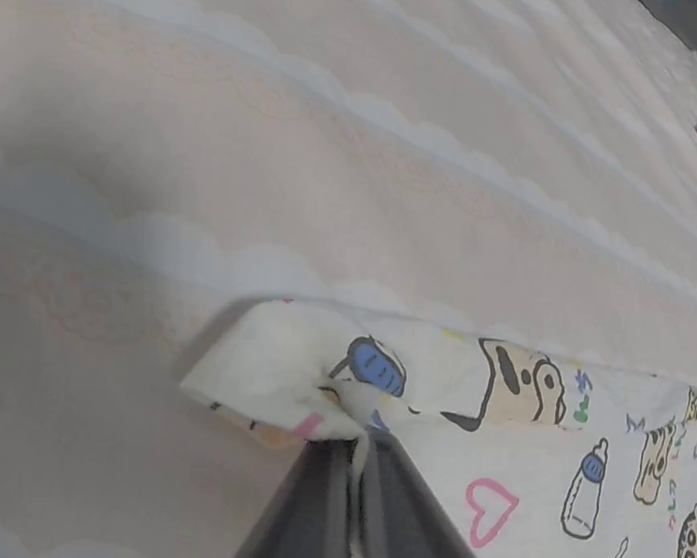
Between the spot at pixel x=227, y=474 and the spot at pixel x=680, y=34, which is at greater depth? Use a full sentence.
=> Given the spot at pixel x=227, y=474 and the spot at pixel x=680, y=34, the farther one from the lens is the spot at pixel x=680, y=34.
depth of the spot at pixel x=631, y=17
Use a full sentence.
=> From where the picture was taken, the spot at pixel x=631, y=17 is about 0.600 m away.
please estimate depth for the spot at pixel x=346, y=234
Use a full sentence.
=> Looking through the camera, the spot at pixel x=346, y=234 is about 0.124 m away.
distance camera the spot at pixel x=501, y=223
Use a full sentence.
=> In camera coordinates, the spot at pixel x=501, y=223 has a depth of 0.165 m.
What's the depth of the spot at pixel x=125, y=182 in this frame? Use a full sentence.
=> Along the camera's viewing axis, the spot at pixel x=125, y=182 is 0.095 m out.
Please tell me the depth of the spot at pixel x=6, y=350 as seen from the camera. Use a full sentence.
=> The distance between the lens and the spot at pixel x=6, y=350 is 0.072 m.
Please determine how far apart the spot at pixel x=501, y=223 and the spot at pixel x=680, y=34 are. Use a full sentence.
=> The spot at pixel x=501, y=223 and the spot at pixel x=680, y=34 sit about 1.634 m from each other.
